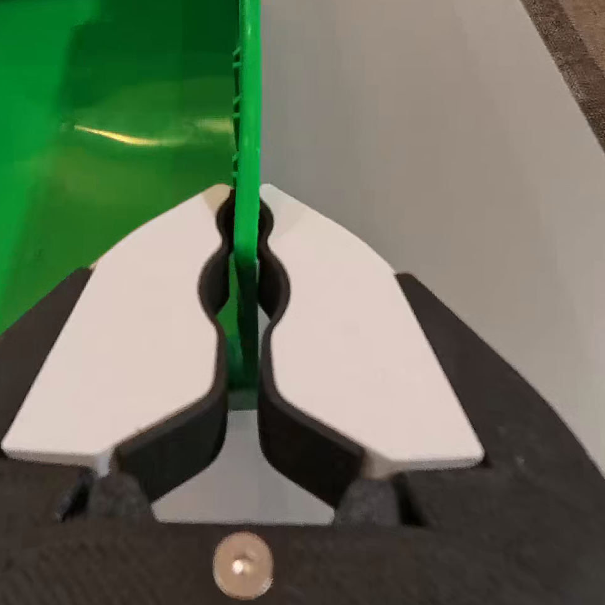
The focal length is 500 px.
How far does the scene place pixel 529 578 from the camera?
63 millimetres

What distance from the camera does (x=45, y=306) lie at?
0.276 ft

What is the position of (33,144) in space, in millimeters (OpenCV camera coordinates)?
(-138, -82, 233)

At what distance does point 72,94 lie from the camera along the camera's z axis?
0.247 meters

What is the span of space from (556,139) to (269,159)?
133 mm

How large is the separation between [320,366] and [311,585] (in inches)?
1.25

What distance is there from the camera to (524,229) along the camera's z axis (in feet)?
0.717

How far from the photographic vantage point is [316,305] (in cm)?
9.1

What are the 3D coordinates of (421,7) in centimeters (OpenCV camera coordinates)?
(6.9, -17.4, 27.5)

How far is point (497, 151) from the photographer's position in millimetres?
234

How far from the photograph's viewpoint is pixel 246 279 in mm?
117

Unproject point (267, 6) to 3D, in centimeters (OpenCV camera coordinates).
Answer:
(-2.2, -18.3, 27.9)

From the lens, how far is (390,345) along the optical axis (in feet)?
0.281

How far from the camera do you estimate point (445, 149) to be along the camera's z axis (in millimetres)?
235
